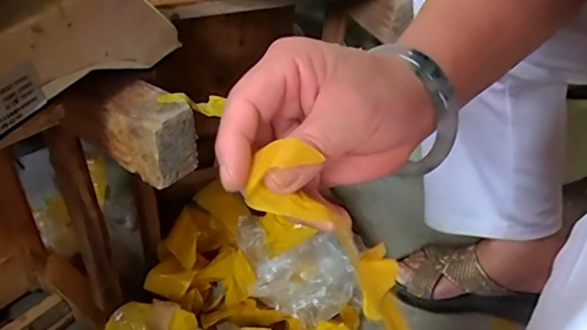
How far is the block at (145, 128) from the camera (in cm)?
32.1
